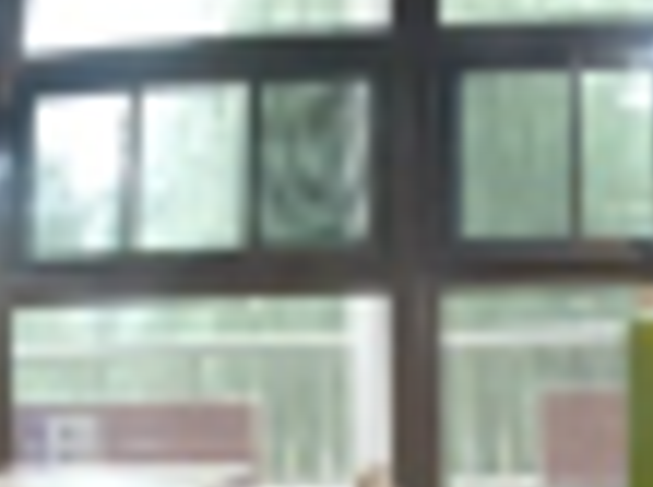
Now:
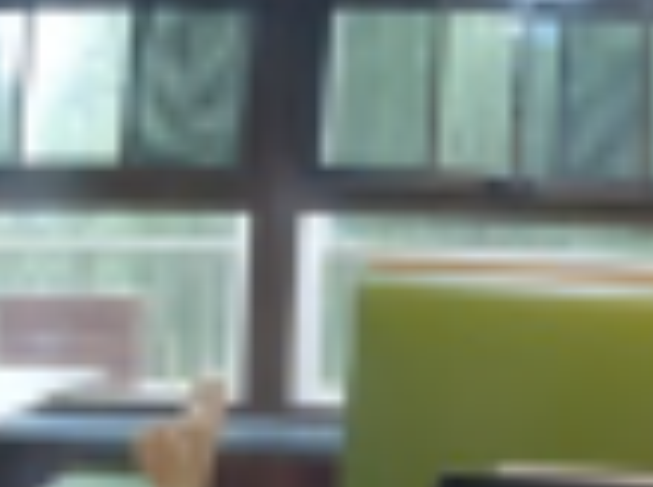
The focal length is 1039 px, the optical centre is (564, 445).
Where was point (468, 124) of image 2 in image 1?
[612, 186]
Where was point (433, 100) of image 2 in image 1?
[573, 163]
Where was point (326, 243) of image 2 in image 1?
[469, 323]
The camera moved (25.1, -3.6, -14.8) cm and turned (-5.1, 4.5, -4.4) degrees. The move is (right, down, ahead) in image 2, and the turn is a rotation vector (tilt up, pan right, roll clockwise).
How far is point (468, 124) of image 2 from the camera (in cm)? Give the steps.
In image 1: (612, 186)
Lens distortion: too large to triangulate
Depth ≈ 287.9 cm
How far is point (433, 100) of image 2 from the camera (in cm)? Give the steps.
In image 1: (573, 163)
Lens distortion: too large to triangulate
Depth ≈ 286.0 cm
